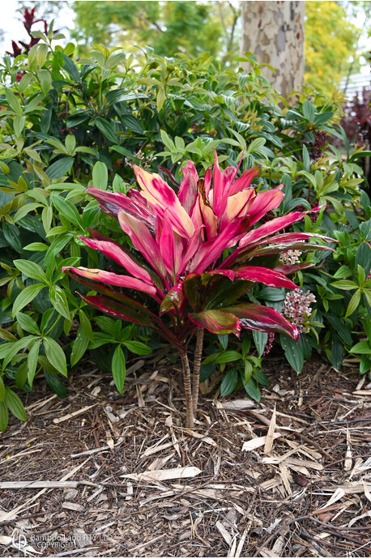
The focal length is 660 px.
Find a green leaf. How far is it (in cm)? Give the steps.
Position in the image: (118, 369)
Opposite edges: (117, 345), (120, 393)
Size in the image = sqrt((120 - 117)**2 + (393 - 345)**2) = 48 px
Real size ~ 11.4 cm
Distance from the camera = focal length * real size / size in the image = 660 * 11.4 / 48 = 156.8 cm
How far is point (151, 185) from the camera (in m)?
1.414
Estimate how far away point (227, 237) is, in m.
1.392
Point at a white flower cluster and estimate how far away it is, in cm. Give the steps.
Position in the image: (298, 308)
Opposite edges: (298, 288), (299, 330)
Size in the image = sqrt((299 - 298)**2 + (330 - 288)**2) = 42 px
Real size ~ 10.8 cm
Distance from the camera = focal length * real size / size in the image = 660 * 10.8 / 42 = 169.7 cm
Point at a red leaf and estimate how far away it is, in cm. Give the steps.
Position in the image: (263, 319)
Opposite edges: (224, 308), (299, 332)
Size in the image = sqrt((299 - 224)**2 + (332 - 308)**2) = 79 px
Real size ~ 16.3 cm
Distance from the camera = focal length * real size / size in the image = 660 * 16.3 / 79 = 136.2 cm
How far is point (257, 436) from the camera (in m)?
1.610
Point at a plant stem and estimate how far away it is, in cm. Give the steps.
Position in the image: (197, 368)
Opposite edges: (194, 414), (200, 328)
Size in the image = sqrt((200 - 194)**2 + (414 - 328)**2) = 86 px
Real size ~ 20.2 cm
Distance from the camera = focal length * real size / size in the image = 660 * 20.2 / 86 = 155.0 cm
